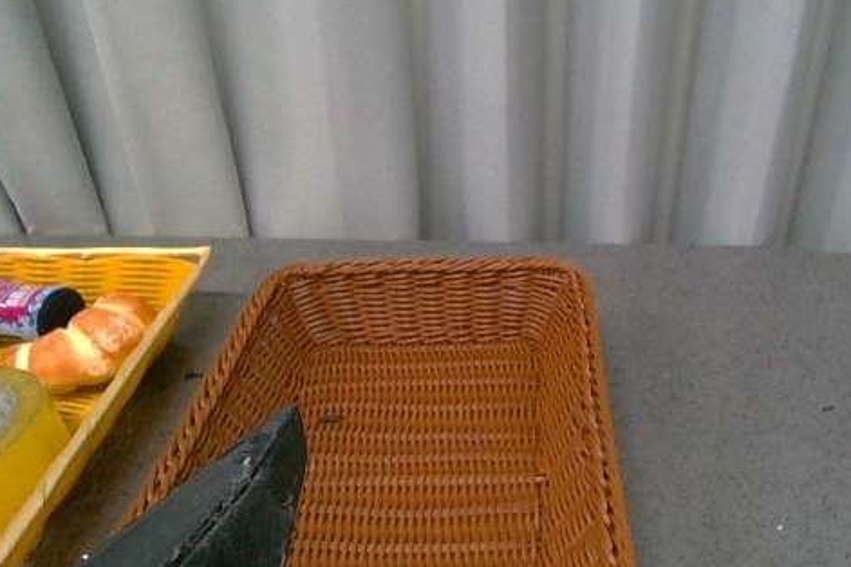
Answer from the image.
The gripper-frame move from the fingertips to the tape is 297 mm to the left, 210 mm down and 217 mm forward.
Centering the claw on the basket at column 461, row 551 means moving it 45 mm to the left and 261 mm down.
